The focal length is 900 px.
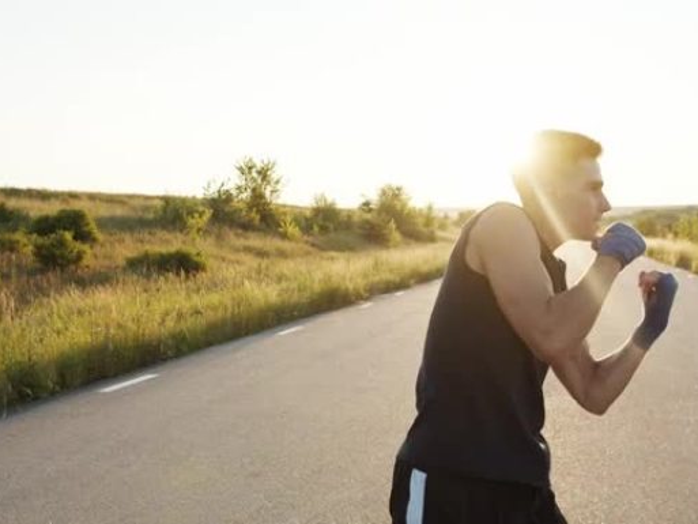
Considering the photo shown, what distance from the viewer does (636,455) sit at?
18.7 feet

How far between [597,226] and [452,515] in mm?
922

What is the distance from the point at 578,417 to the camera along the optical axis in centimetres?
705

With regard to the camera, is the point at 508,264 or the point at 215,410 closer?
the point at 508,264

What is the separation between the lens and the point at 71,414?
726 cm

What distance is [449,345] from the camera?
8.24 ft

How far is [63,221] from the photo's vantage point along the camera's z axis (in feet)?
110

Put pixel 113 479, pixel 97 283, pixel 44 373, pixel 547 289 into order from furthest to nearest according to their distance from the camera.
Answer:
pixel 97 283 → pixel 44 373 → pixel 113 479 → pixel 547 289

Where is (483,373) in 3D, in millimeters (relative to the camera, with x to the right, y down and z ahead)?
(372, 308, 2479)

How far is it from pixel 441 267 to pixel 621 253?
27.6m

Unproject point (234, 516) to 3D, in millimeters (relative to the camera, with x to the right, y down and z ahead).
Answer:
(-568, 1268, 4536)

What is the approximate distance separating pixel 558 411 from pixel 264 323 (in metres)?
7.34

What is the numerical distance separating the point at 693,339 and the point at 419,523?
10.0 metres

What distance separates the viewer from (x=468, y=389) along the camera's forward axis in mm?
2495

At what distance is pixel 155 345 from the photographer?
35.0ft

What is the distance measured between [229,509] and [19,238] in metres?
27.7

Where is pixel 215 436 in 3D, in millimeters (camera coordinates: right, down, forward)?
(-927, 1214, 6352)

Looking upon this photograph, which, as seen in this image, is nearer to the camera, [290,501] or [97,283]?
[290,501]

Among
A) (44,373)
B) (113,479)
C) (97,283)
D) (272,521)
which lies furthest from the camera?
(97,283)

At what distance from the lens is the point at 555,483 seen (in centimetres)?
507

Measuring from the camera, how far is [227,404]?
7.50 meters

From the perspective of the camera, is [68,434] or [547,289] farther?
[68,434]

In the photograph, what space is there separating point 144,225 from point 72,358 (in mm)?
36276
